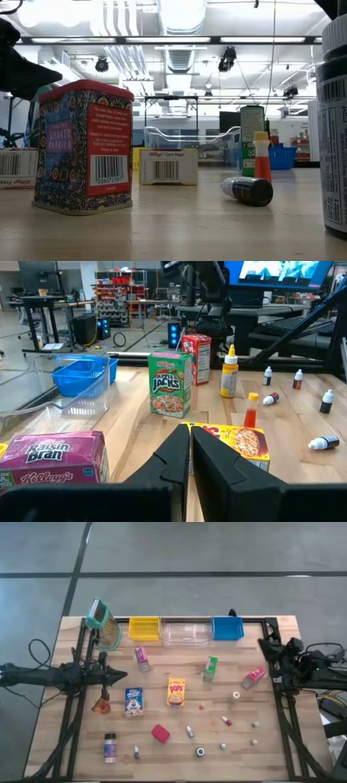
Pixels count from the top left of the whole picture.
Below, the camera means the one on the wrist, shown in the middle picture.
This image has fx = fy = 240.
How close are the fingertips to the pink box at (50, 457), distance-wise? 12.4 centimeters
